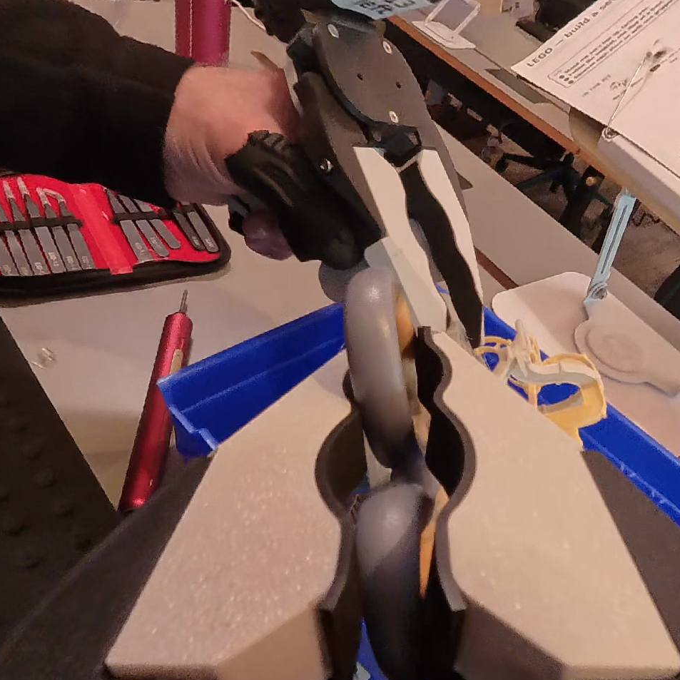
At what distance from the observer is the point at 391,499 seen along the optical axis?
0.329 ft

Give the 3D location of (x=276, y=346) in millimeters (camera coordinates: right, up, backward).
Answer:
(-34, -6, -334)

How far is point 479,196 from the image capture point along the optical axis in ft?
2.384

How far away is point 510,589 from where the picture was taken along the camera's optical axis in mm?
67

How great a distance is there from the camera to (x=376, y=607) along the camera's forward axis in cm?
9.2

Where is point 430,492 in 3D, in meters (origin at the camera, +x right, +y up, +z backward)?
(0.020, -0.033, -0.118)

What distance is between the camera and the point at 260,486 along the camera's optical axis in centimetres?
8.7

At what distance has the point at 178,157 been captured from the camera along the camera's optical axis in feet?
0.987

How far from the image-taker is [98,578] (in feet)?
0.241

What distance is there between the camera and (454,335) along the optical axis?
10.52 inches

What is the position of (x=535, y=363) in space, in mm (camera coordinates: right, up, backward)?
(79, -10, -221)

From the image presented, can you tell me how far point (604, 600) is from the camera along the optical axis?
0.213ft
